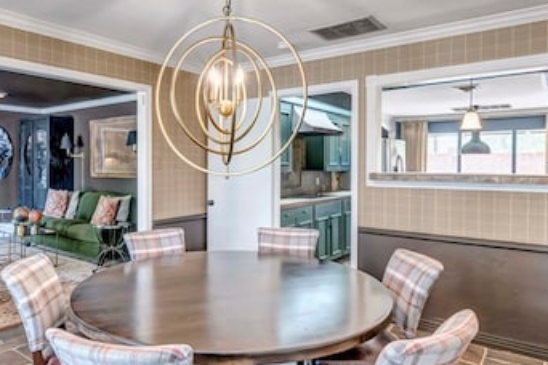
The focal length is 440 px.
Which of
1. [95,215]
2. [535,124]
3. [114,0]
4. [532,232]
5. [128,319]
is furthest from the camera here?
[535,124]

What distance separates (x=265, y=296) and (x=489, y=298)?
2.31 m

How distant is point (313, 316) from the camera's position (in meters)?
1.81

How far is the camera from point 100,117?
275 inches

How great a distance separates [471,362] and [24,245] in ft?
21.0

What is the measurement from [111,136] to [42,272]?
5.04m

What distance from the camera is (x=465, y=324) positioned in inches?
59.4

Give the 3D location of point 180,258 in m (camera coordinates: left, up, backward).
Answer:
(0.61, -0.48, -2.80)

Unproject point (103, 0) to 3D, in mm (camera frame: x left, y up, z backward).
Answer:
(1164, 1233, -2867)

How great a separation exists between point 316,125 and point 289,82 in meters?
1.38

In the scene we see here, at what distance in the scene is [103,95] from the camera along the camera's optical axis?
21.5ft

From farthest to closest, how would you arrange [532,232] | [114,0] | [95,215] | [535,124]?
[535,124] → [95,215] → [532,232] → [114,0]

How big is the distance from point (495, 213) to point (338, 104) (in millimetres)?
3686

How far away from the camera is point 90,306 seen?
6.06ft

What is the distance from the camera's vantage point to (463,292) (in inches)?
146

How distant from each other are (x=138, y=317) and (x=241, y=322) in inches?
16.1

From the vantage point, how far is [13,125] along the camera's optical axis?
26.1 ft

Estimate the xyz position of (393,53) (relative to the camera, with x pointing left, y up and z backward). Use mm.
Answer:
(-1003, 1118, -3949)

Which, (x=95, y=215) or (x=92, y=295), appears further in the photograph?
(x=95, y=215)

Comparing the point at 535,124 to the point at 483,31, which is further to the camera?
the point at 535,124

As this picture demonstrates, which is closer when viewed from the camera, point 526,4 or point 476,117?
point 526,4

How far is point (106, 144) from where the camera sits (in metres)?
6.81

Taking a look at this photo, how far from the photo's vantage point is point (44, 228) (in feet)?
21.5
